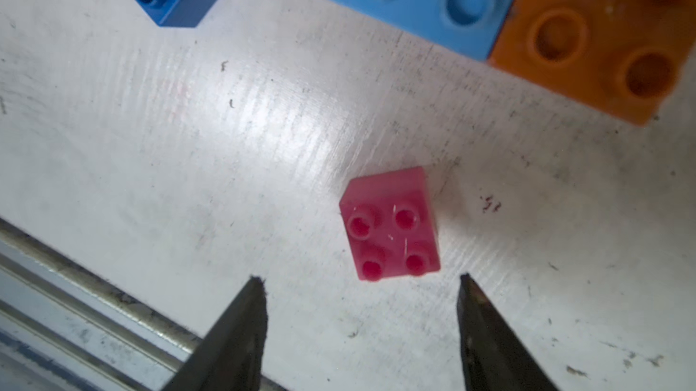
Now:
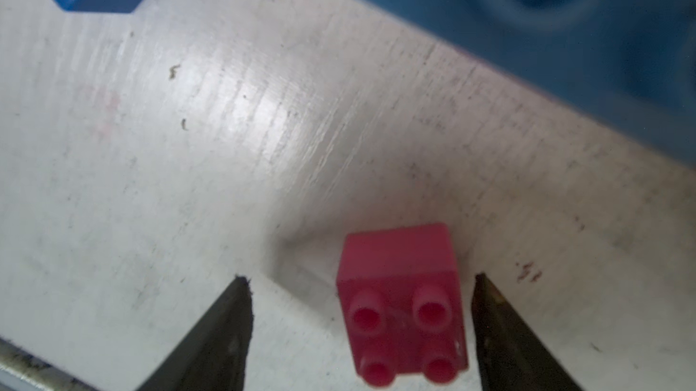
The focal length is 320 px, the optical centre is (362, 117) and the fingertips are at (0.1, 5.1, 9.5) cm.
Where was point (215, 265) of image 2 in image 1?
[255, 211]
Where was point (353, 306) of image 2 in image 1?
[350, 218]
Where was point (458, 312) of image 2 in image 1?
[426, 221]
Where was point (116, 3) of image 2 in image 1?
[187, 21]
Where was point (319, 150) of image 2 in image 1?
[326, 115]
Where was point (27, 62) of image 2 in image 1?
[126, 67]
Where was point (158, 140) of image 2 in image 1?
[214, 116]
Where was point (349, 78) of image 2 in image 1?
[344, 61]
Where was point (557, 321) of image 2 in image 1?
[520, 246]
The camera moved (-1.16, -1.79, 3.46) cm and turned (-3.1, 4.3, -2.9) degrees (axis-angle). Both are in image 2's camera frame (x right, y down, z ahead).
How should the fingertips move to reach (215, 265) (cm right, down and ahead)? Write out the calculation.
Same point in image 1: (255, 211)
Lens distortion: small
Corrected for the turn = (255, 211) rotated by (3.1, -4.3, 2.9) degrees = (225, 189)
Parallax in y = 189 - 265 = -76 px
Pixels from centre = 189 - 117 = 72 px
Depth = (focal length * move down - pixels from centre * move ahead) / parallax = (320 * (-1.79) - 72 * 3.46) / (-76) = (-572.8 - 249.12) / (-76) = -821.92 / (-76) = 10.8 cm
Right of the camera: about -5.0 cm
Down from the camera: about 4.7 cm
From the fingertips = (right, down, depth) - fingertips = (-5.0, 4.7, 10.8) - (0.1, 5.1, 9.5) = (-5.1, -0.4, 1.3) cm
Between the fingers? no
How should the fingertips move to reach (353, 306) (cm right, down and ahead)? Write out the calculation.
Same point in image 1: (350, 218)
Lens distortion: small
Corrected for the turn = (350, 218) rotated by (3.1, -4.3, 2.9) degrees = (322, 198)
Parallax in y = 198 - 306 = -108 px
Pixels from centre = 198 - 117 = 81 px
Depth = (focal length * move down - pixels from centre * move ahead) / parallax = (320 * (-1.79) - 81 * 3.46) / (-108) = (-572.8 - 280.26) / (-108) = -853.06 / (-108) = 7.9 cm
Right of the camera: about -0.2 cm
Down from the camera: about 4.4 cm
From the fingertips = (right, down, depth) - fingertips = (-0.2, 4.4, 7.9) - (0.1, 5.1, 9.5) = (-0.3, -0.7, -1.6) cm
Between the fingers? maybe
